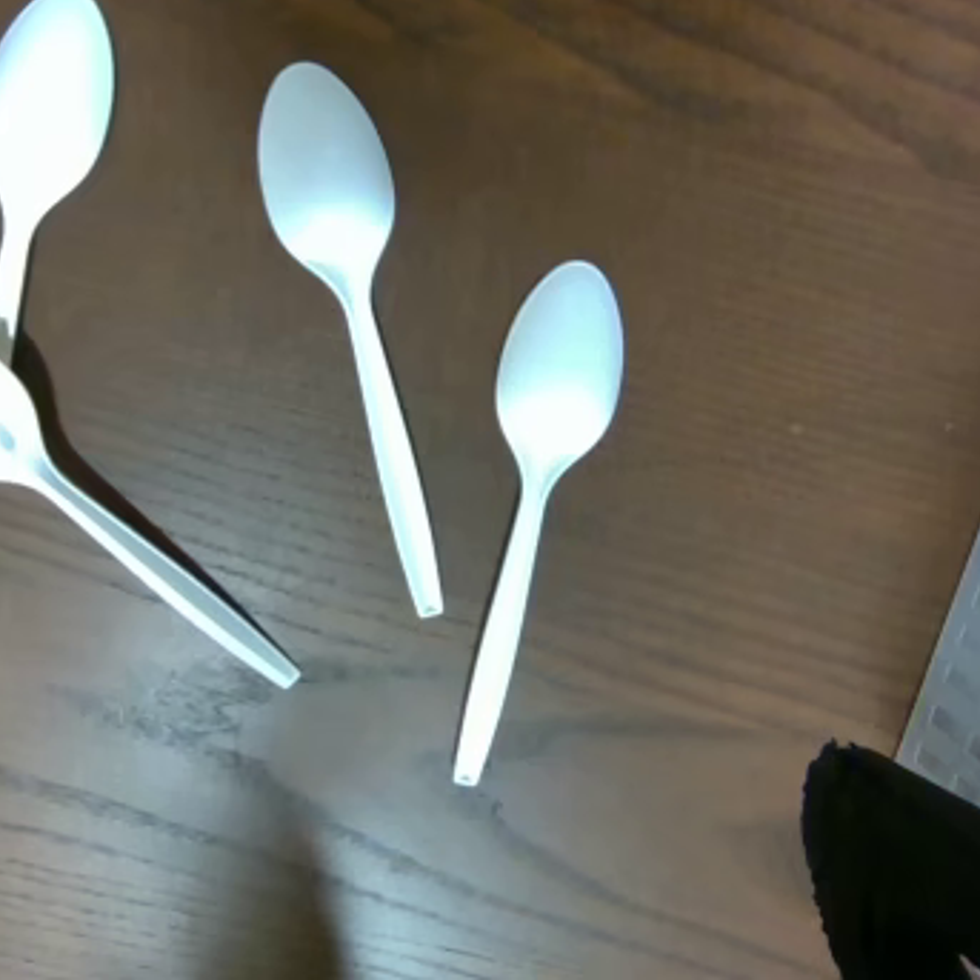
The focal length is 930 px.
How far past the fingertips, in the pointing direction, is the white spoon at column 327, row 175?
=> Approx. 20.5 centimeters.
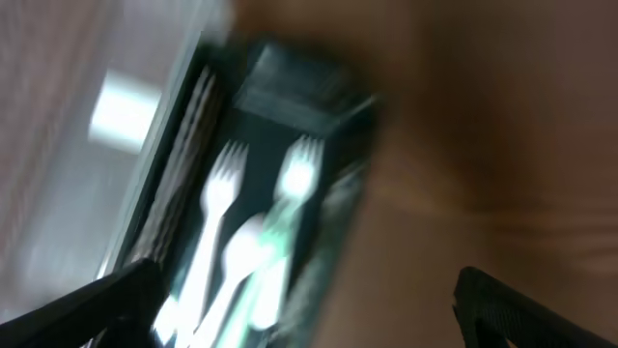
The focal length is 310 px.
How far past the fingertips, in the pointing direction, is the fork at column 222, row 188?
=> Approx. 16.9 centimeters.
